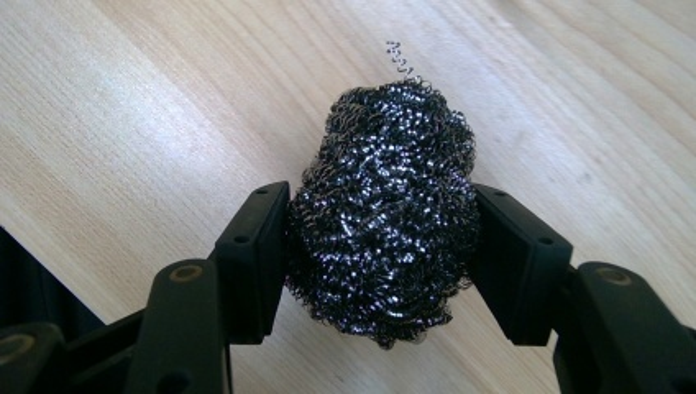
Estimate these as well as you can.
Prompt: Locate a steel wool scourer with one point.
Response: [386, 215]

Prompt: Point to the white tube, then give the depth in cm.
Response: not found

Prompt: Is distance camera to the spot at [542, 99] smaller than 6 cm? Return a boolean.
Response: false

